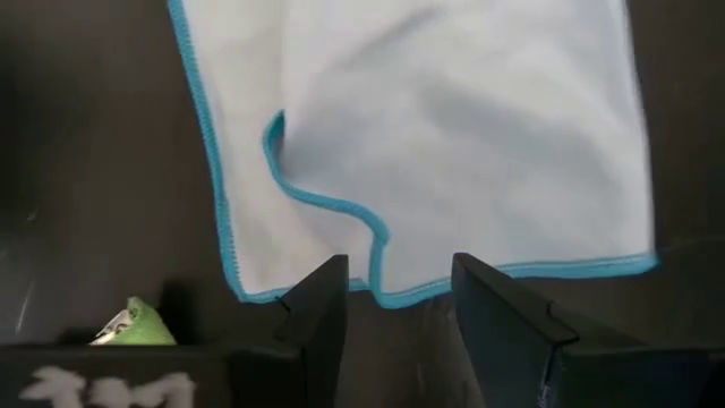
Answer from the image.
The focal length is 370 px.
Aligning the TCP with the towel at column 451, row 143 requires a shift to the right.
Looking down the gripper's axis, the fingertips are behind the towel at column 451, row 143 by 5.7 centimeters.
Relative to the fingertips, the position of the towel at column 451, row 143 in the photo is higher.
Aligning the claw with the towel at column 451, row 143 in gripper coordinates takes 2.6 centimeters to the right and 2.6 centimeters up.
